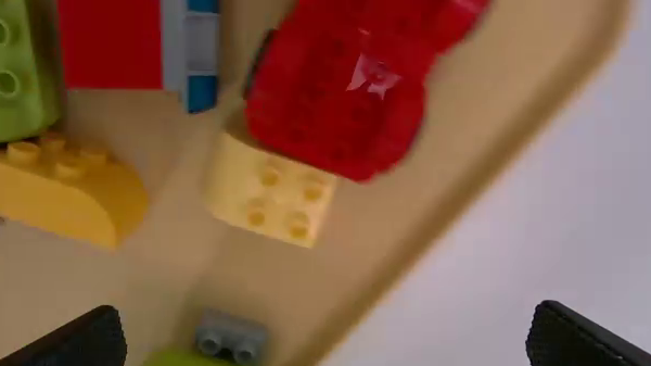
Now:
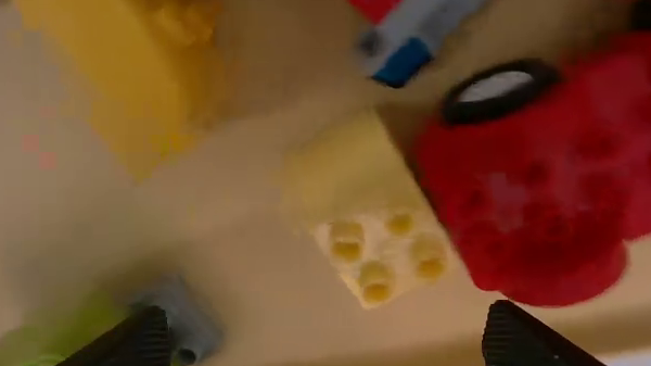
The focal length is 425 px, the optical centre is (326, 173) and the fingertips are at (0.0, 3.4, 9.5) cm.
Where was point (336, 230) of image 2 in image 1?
[245, 212]
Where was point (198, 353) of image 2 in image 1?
[251, 350]
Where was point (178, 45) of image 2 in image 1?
[79, 178]
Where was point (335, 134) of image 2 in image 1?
[213, 159]
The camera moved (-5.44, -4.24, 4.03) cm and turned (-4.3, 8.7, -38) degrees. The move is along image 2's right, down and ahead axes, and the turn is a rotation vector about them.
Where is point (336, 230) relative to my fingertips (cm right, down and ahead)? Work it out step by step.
Same point in image 1: (245, 212)
Lens distortion: small
With the camera's turn undone = (245, 212) rotated by (4.3, -8.7, 38) degrees = (183, 101)
Disparity in x = 183 - 336 = -153 px
Pixels from centre = 183 - 326 = -143 px
Depth = (focal length × move right - pixels from centre × move ahead) / disparity = (425 × (-5.44) - (-143) × 4.03) / (-153) = (-2312 - (-576.29)) / (-153) = -1735.71 / (-153) = 11.3 cm
Right of the camera = (x - centre x) × depth / focal length = (336 - 326) × 11.3 / 425 = 0.3 cm
Down from the camera = (y - centre y) × depth / focal length = (230 - 173) × 11.3 / 425 = 1.5 cm
From the fingertips = (right, down, depth) - fingertips = (0.3, 1.5, 11.3) - (0.0, 3.4, 9.5) = (0.3, -1.9, 1.8) cm
Between the fingers? no
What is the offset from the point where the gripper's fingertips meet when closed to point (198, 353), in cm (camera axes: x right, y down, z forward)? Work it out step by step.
Same point in image 1: (251, 350)
Lens distortion: small
With the camera's turn undone = (251, 350) rotated by (4.3, -8.7, 38) degrees = (101, 218)
Disparity in y = 218 - 353 = -135 px
Pixels from centre = 218 - 173 = 45 px
Depth = (focal length × move down - pixels from centre × move ahead) / disparity = (425 × (-4.24) - 45 × 4.03) / (-135) = (-1802 - 181.35) / (-135) = -1983.35 / (-135) = 14.7 cm
Right of the camera = (x - centre x) × depth / focal length = (198 - 326) × 14.7 / 425 = -4.4 cm
Down from the camera = (y - centre y) × depth / focal length = (353 - 173) × 14.7 / 425 = 6.2 cm
From the fingertips = (right, down, depth) - fingertips = (-4.4, 6.2, 14.7) - (0.0, 3.4, 9.5) = (-4.4, 2.8, 5.2) cm
Between the fingers? no
